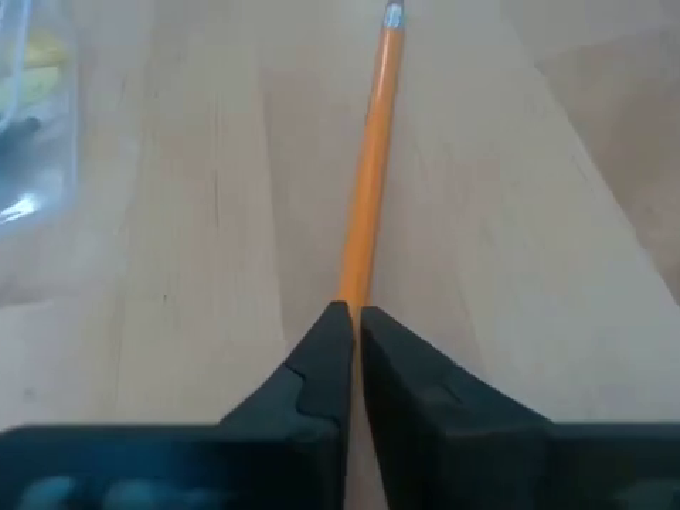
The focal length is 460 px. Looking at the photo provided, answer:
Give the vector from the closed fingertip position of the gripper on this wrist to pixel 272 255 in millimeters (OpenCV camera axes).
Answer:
(-22, -18, 0)

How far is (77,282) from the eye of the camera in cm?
11.4

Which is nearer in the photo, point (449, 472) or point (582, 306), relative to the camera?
point (449, 472)

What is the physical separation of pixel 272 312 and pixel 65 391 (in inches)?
2.02

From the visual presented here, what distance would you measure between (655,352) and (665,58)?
79 mm

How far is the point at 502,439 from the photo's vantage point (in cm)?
4.6

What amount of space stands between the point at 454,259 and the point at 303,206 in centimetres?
3.9

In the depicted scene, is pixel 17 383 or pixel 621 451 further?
pixel 17 383

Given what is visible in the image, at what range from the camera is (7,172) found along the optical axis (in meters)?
0.140

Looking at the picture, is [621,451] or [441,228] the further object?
[441,228]

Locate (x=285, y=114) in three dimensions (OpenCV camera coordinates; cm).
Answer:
(-1.6, -4.1, 13.2)

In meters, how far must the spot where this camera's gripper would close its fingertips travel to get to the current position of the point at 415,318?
0.015

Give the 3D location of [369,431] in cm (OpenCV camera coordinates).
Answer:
(0.6, 3.5, 9.2)

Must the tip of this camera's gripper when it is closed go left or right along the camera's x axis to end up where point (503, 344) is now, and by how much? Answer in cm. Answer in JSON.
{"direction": "right", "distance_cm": 2.8}

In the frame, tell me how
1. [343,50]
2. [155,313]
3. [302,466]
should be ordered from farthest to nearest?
1. [343,50]
2. [155,313]
3. [302,466]

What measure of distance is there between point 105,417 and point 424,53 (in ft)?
0.418

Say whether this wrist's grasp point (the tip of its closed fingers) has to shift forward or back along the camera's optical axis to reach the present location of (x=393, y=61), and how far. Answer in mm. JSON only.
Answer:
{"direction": "forward", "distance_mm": 25}

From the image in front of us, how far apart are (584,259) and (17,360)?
0.132 m

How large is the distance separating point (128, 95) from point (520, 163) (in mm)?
124

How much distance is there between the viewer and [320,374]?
70 mm

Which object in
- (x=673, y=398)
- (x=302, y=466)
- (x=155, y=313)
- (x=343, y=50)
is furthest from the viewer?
(x=343, y=50)

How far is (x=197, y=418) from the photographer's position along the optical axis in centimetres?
9.5

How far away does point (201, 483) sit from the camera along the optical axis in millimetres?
33

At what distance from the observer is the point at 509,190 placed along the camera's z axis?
10.9 cm

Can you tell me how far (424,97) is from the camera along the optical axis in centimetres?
12.7

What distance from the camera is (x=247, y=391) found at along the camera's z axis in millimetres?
96

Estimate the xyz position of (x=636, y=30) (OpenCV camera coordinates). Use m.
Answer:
(0.080, -0.060, 0.125)
